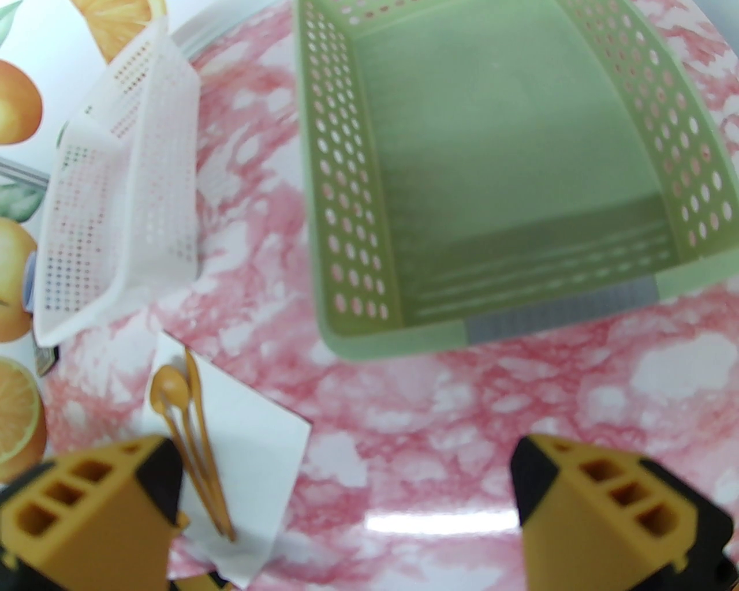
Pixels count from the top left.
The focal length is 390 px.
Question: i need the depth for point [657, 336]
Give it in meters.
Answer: 0.162

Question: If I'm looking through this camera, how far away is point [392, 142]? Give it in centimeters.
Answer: 26.4

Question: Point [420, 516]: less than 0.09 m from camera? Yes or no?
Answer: no

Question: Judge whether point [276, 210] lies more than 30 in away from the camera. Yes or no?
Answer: no

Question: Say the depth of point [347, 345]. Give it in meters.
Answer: 0.162

